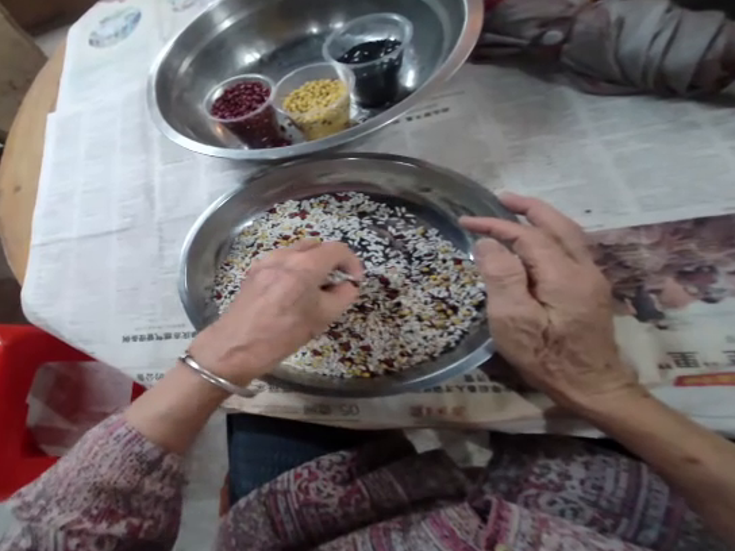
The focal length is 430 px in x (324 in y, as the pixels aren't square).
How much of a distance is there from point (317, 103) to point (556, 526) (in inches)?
15.66

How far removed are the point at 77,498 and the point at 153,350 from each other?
0.178m

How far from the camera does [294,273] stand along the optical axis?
272 millimetres

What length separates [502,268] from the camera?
0.302m

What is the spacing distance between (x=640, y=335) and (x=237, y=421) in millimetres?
308

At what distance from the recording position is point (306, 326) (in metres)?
0.274

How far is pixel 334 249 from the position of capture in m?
0.307

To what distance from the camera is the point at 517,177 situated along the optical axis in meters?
0.397

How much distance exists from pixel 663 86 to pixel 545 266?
20.7cm

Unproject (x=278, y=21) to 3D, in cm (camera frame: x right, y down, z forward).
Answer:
(-7.7, -31.3, 39.0)

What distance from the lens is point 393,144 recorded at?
1.350ft

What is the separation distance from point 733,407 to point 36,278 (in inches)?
22.39

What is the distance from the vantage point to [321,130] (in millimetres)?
379

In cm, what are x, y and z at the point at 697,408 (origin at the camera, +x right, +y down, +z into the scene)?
(18.3, 10.7, 37.5)

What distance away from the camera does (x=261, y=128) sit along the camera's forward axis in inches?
14.91

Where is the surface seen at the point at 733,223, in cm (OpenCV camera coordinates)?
(20.8, -4.5, 38.4)

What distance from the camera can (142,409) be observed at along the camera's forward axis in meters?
0.238
